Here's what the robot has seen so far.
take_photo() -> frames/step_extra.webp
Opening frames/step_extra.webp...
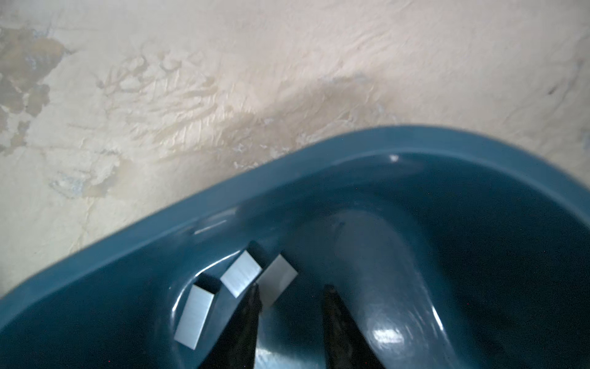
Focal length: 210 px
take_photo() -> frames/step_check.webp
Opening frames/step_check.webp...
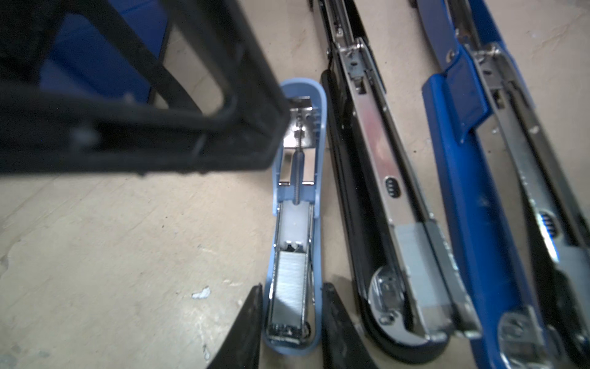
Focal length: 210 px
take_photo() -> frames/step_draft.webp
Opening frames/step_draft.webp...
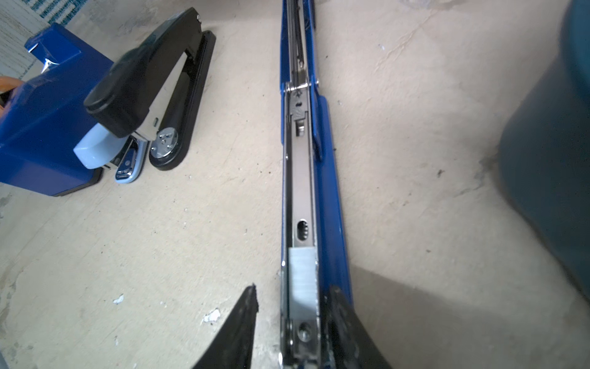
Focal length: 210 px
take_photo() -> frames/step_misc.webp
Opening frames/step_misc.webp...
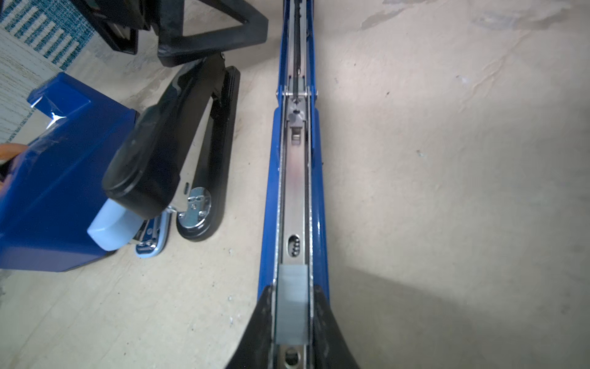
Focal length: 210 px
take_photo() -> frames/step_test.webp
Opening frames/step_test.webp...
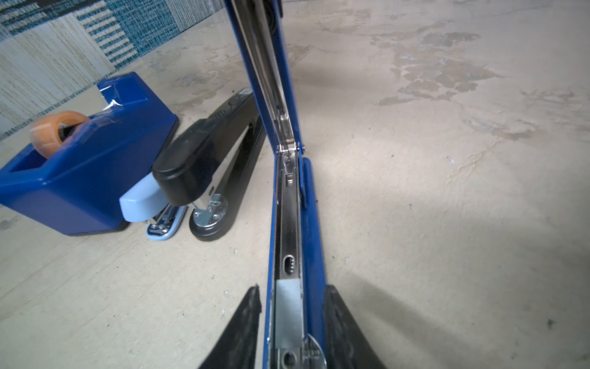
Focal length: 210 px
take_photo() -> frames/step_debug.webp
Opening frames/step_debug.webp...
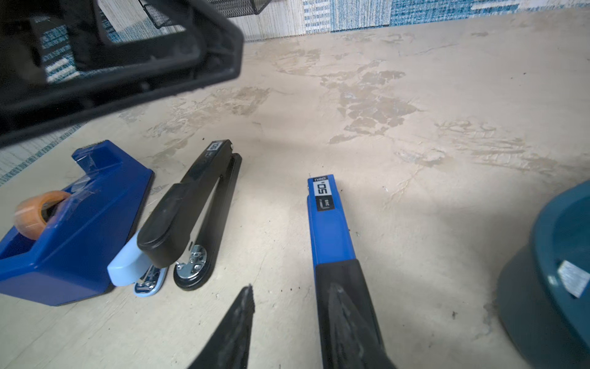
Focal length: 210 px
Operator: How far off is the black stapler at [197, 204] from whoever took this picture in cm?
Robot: 18.4 cm.
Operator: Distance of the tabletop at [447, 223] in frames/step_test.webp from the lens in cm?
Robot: 13.3 cm.
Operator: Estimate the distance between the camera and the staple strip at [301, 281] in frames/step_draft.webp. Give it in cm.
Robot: 8.8 cm.
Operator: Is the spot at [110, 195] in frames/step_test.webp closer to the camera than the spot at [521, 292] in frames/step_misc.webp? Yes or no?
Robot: No.
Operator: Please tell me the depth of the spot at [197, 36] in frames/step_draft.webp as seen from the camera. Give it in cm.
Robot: 21.2 cm.
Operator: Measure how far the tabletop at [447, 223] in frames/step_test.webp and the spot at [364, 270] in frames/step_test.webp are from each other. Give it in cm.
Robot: 6.1 cm.
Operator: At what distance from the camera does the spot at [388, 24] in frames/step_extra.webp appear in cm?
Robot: 11.1 cm.
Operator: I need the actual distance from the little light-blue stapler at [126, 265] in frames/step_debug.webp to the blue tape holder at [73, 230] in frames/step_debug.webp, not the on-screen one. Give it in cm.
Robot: 6.2 cm.
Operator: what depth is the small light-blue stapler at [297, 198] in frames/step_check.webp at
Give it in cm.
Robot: 9.9 cm.
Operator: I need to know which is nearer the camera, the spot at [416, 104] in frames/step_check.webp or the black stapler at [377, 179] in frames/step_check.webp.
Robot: The black stapler at [377, 179] in frames/step_check.webp.
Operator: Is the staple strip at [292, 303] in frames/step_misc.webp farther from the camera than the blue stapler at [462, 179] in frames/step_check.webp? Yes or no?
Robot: No.
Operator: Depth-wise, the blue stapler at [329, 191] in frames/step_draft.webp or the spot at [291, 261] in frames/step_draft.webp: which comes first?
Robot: The spot at [291, 261] in frames/step_draft.webp.
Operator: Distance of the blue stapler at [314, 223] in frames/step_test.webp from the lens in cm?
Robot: 14.0 cm.
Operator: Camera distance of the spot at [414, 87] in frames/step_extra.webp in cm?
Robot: 10.8 cm.
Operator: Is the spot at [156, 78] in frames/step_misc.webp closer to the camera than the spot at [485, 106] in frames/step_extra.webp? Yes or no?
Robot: No.
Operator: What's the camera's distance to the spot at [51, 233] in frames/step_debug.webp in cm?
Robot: 16.6 cm.
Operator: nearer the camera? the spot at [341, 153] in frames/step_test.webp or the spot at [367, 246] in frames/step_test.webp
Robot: The spot at [367, 246] in frames/step_test.webp.
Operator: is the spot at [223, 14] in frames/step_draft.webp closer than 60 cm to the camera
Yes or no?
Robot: Yes.
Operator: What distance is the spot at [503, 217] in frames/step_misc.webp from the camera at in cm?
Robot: 9.5 cm.
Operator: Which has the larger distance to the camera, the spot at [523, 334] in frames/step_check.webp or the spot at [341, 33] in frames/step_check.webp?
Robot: The spot at [341, 33] in frames/step_check.webp.
